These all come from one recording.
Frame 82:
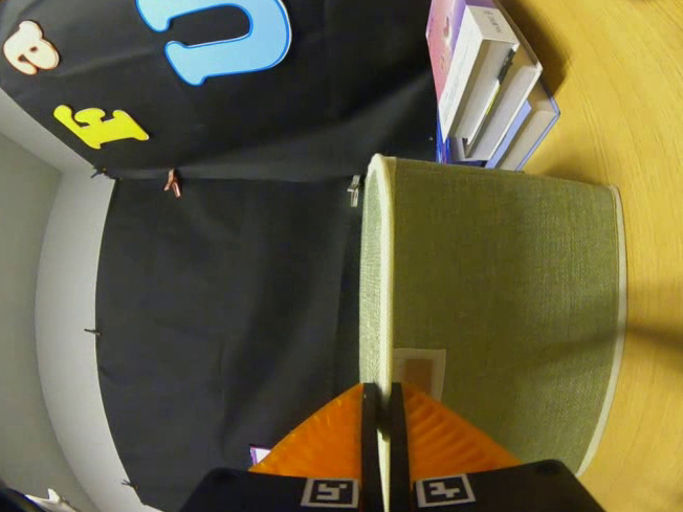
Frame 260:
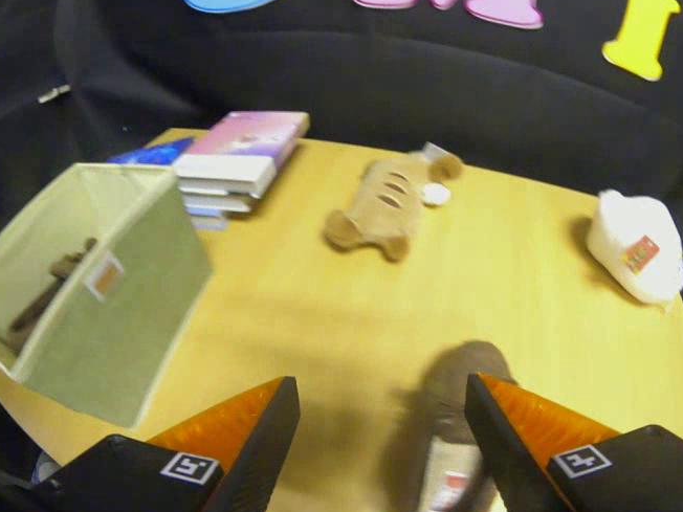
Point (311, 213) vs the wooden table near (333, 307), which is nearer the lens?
wooden table near (333, 307)

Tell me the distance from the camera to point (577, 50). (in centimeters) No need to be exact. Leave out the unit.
41

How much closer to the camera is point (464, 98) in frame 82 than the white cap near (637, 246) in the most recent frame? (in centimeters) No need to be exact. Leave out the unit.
6

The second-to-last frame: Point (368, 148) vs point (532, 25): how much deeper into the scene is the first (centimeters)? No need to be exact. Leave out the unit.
76

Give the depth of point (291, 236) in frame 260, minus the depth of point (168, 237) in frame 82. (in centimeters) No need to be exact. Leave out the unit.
-72

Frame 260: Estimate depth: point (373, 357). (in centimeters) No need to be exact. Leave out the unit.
35

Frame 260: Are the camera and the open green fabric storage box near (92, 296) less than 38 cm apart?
yes

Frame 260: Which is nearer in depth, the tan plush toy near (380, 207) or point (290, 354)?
point (290, 354)

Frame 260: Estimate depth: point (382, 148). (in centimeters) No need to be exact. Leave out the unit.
73

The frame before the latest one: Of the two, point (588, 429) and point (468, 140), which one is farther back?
point (468, 140)

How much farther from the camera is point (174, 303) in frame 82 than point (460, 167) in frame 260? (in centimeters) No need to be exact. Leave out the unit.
66

